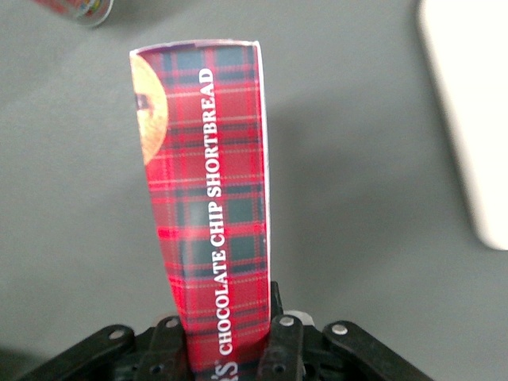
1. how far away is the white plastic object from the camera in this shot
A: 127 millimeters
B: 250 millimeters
B
